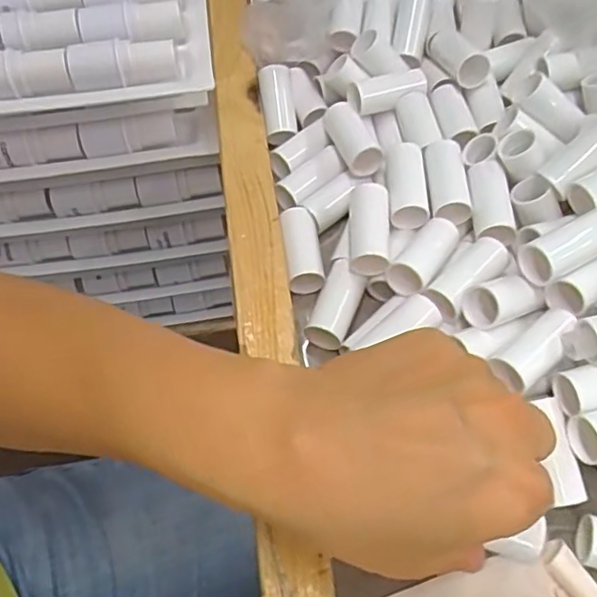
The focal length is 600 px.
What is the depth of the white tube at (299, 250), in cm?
33.1
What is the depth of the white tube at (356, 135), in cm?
35.0
